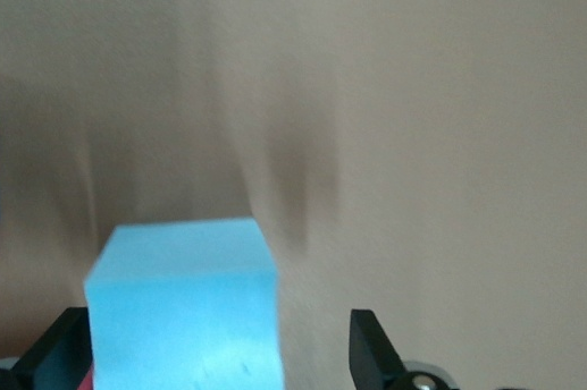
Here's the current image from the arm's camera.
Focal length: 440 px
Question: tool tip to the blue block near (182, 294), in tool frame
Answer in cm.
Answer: My fingers reach the blue block near (182, 294) once I move 0.8 cm to the left, 3.0 cm up and 3.9 cm back.

